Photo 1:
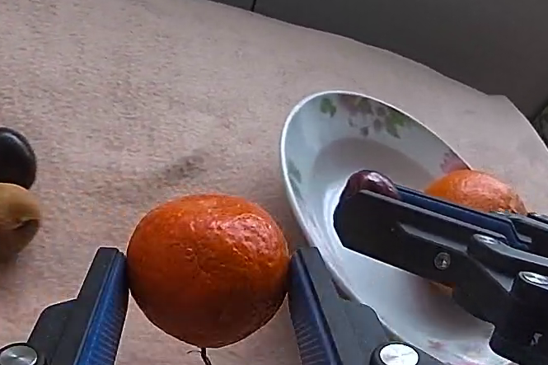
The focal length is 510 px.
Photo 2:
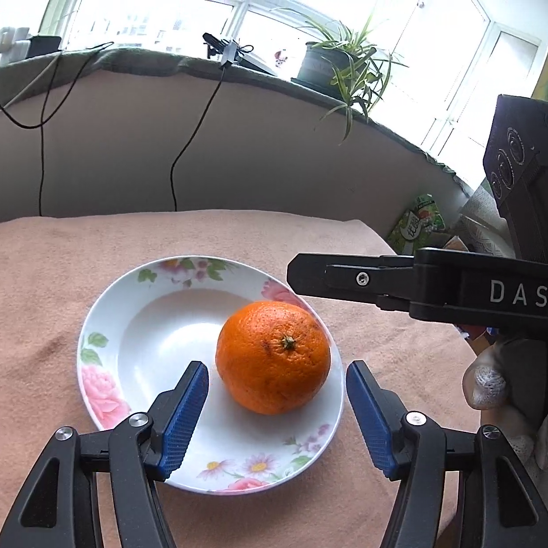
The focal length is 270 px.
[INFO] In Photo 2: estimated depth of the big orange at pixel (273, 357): 0.15m.
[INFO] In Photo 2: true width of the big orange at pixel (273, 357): 0.07m.
